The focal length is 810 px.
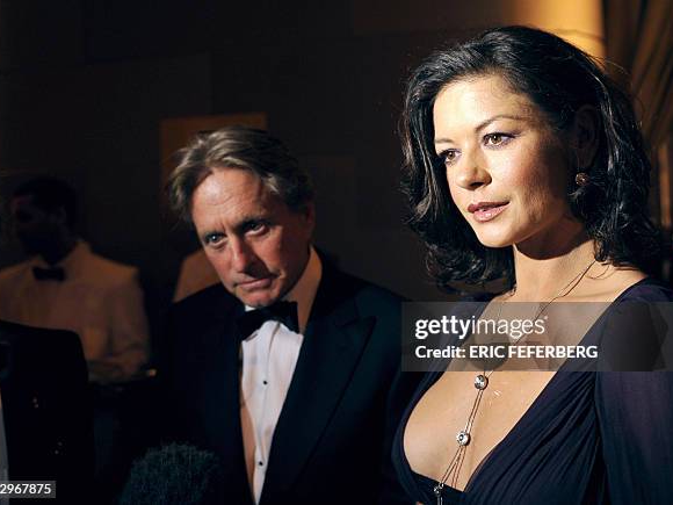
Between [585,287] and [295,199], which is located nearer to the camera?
[585,287]

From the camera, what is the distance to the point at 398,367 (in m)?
1.64

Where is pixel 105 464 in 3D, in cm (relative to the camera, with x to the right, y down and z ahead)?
(-50, 46, 174)

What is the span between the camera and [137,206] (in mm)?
1821

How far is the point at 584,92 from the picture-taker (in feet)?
4.20

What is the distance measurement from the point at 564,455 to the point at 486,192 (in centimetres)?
42

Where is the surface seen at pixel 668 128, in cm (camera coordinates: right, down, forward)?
(69, -26, 169)

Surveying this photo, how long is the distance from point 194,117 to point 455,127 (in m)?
0.70

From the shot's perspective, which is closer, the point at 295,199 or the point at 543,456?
the point at 543,456

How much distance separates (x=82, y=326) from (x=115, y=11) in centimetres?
72

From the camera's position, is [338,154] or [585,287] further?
[338,154]

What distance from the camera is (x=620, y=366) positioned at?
119 cm

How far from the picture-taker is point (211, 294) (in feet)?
5.88

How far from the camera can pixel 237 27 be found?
1.81 metres

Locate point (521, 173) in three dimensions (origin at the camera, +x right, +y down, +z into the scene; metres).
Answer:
(0.29, -0.12, 1.27)

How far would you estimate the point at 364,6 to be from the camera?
68.3 inches

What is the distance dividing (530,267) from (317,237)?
0.52m

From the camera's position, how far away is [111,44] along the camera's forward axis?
184 centimetres

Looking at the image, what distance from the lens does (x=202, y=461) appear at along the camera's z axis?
1.56 meters

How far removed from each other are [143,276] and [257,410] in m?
0.42

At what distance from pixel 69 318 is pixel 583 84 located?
3.99 feet
